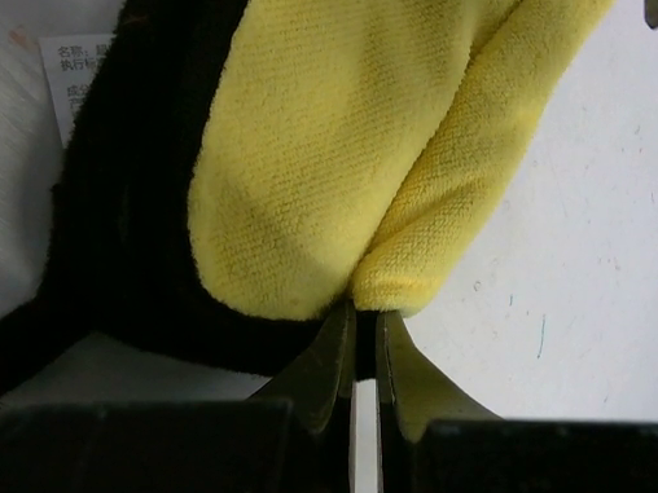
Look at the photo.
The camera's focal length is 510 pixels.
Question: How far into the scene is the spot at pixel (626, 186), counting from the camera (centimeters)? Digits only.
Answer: 28.3

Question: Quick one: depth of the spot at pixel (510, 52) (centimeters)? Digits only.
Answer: 13.7

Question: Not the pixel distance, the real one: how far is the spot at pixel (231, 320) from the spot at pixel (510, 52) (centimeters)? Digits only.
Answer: 10.3

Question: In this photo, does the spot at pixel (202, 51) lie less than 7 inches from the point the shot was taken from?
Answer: yes

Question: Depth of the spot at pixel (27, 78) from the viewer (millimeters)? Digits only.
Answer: 96

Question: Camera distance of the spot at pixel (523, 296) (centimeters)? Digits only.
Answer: 23.1

